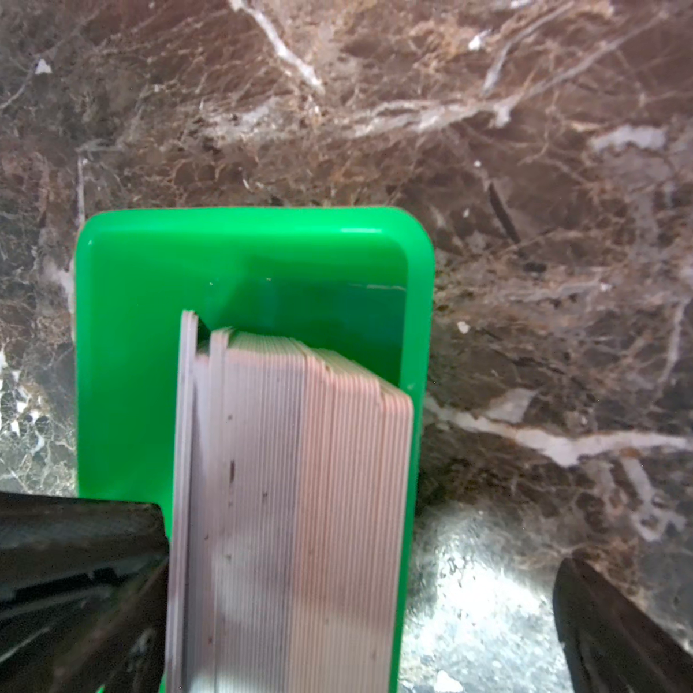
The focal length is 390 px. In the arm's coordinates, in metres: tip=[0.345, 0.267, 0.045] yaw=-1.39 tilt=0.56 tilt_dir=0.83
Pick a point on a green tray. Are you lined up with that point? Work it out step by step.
Green tray: pixel (323, 278)
Going straight down, the gripper lands at: (359, 582)
Gap right in the picture ~ -0.020 m
Gap up in the picture ~ 0.073 m
Picture right, in the arm's axes = (cos(yaw), sin(yaw)) = (cos(-1.39), sin(-1.39)) = (0.180, -0.984)
Picture up, in the arm's axes = (-sin(yaw), cos(yaw)) = (0.984, 0.180)
Move = gap right * picture right + gap up * picture up = -0.020 * (0.180, -0.984) + 0.073 * (0.984, 0.180) = (0.068, 0.033) m
New position = tip + move = (0.345, 0.267) + (0.068, 0.033) = (0.413, 0.300) m
Length of the move = sqrt(0.068**2 + 0.033**2) = 0.076 m
Lined up (within 0.02 m)? 0.076 >= 0.02, so no
